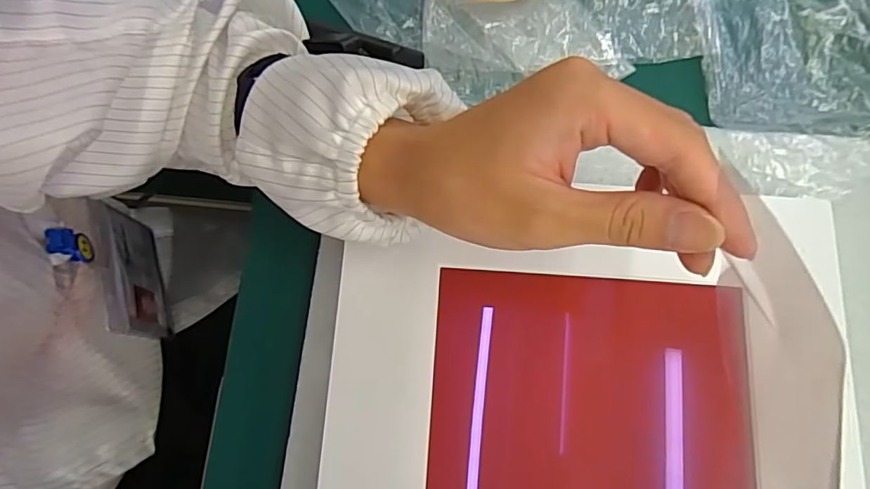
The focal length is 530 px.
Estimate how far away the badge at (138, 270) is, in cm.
38.6
